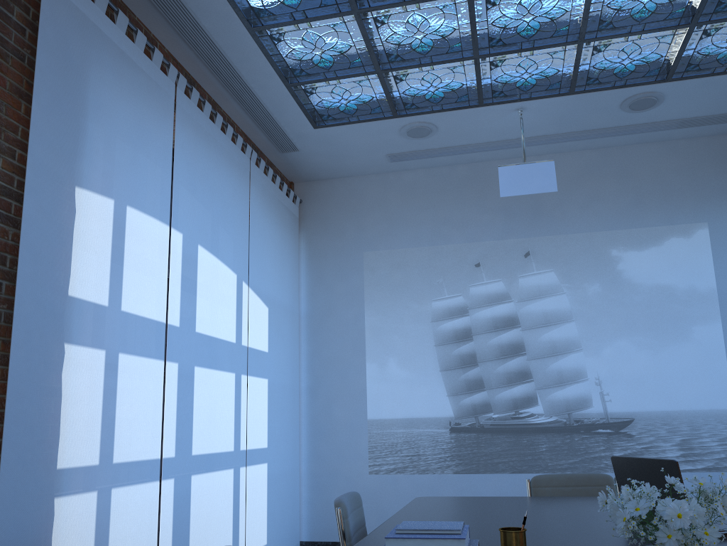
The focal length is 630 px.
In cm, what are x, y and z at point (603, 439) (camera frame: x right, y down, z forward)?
(229, 135, 600)

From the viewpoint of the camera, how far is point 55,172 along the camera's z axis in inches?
127

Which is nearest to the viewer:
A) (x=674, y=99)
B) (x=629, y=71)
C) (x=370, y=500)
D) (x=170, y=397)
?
(x=170, y=397)

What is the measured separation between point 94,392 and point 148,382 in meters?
0.52

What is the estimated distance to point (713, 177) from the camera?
6224 millimetres

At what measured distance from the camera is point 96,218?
11.6 feet

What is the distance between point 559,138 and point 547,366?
2266 millimetres

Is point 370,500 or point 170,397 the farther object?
point 370,500

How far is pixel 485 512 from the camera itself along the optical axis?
121 inches

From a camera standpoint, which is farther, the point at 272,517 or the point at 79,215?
the point at 272,517

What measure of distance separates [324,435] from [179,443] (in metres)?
2.57

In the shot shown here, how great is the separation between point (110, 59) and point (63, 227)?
117 centimetres

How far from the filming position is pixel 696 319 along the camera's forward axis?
6.02 metres

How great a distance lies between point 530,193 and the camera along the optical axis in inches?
208

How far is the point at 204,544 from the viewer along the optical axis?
4.47 m

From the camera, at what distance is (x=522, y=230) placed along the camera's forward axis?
21.5 feet

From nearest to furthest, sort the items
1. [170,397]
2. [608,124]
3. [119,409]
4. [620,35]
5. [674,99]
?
1. [119,409]
2. [170,397]
3. [620,35]
4. [674,99]
5. [608,124]

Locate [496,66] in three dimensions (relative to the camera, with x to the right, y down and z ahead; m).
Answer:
(1.06, -1.84, 5.01)

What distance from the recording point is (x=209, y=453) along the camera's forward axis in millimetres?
4634

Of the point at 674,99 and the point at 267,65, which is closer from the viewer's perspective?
the point at 267,65

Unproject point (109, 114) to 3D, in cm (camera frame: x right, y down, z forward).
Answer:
(-150, -109, 372)

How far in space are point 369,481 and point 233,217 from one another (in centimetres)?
300

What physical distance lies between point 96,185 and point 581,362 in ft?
15.3
